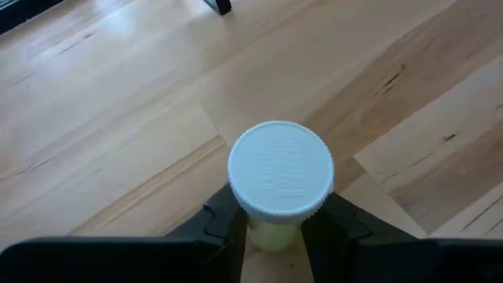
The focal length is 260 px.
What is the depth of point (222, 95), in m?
0.178
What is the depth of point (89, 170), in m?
0.172
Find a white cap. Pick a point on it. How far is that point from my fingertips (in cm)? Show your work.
Where the fingertips would meet: pixel (276, 188), depth ≈ 11.0 cm
White cap: pixel (280, 165), depth ≈ 7.0 cm
Forward = object depth − fingertip depth = 7.0 − 11.0 = -4.0 cm
Right of the fingertips ≈ -0.3 cm
Down from the fingertips ≈ -1.3 cm
Straight-line distance = √(forward² + right² + down²) = √((-4.0)² + (-0.3)² + (-1.3)²) = 4.2 cm
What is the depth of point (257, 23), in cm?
20.5
